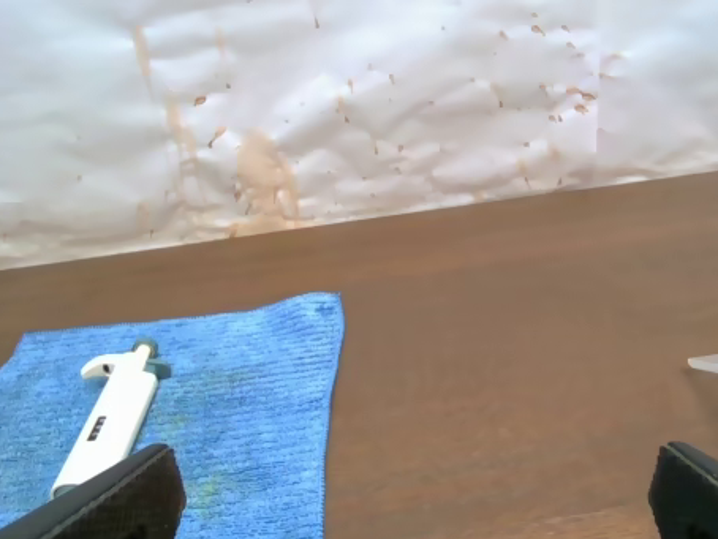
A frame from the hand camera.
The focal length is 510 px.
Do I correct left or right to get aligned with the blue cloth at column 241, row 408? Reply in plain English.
To center on the blue cloth at column 241, row 408, the arm must translate left.
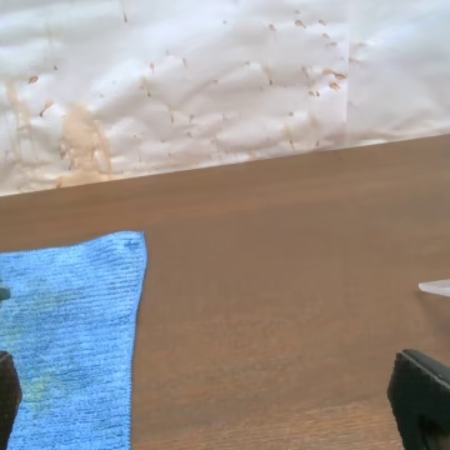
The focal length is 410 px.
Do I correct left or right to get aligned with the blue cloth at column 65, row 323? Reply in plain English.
To center on the blue cloth at column 65, row 323, the arm must translate left.
